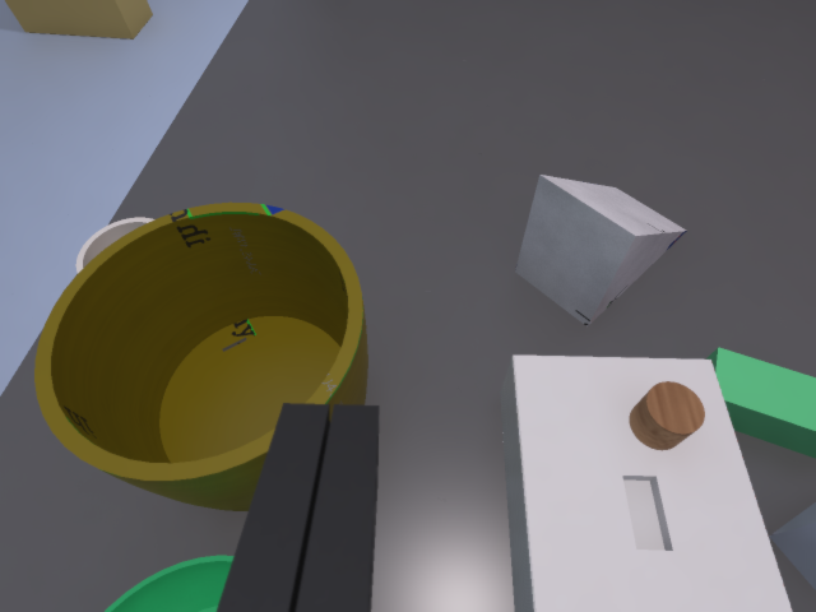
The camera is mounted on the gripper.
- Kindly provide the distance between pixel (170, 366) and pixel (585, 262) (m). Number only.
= 0.192
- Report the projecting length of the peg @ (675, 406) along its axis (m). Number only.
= 0.017
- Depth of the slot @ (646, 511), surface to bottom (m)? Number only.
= 0.006
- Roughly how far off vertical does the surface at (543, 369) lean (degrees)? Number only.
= 90
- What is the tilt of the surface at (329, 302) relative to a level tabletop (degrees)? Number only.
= 85
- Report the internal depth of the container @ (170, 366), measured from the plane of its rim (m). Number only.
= 0.067
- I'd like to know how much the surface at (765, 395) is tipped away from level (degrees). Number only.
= 0
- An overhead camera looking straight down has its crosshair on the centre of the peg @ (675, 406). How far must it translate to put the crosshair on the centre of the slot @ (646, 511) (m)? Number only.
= 0.031
